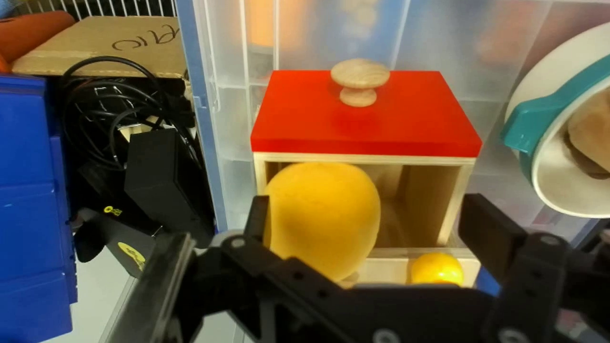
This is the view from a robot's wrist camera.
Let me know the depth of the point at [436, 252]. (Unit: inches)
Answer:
approximately 8.1 in
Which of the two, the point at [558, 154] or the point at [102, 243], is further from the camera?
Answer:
the point at [102, 243]
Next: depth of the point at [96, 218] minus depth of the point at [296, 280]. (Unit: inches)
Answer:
approximately 16.9 in
